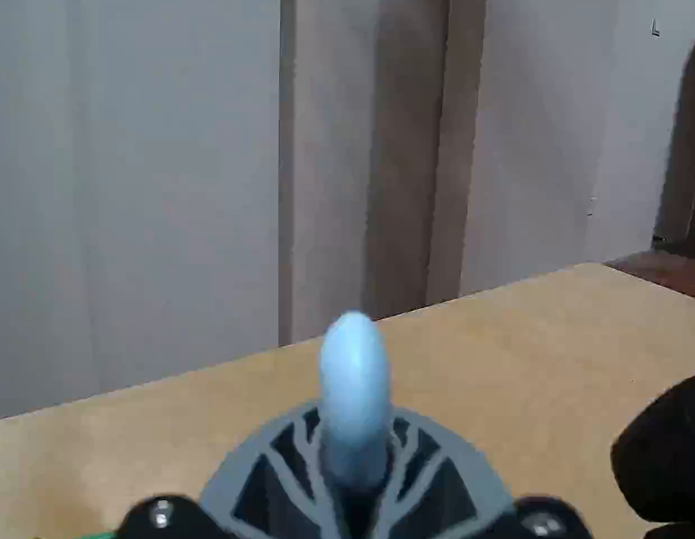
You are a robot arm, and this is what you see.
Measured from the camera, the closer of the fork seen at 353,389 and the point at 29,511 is the fork seen at 353,389.
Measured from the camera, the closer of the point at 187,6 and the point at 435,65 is the point at 187,6.
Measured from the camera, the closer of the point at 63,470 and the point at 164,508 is the point at 164,508.
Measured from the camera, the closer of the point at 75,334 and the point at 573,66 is the point at 75,334.
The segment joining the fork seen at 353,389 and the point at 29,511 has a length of 331 mm.
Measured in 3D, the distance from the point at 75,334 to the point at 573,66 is 2106 mm.
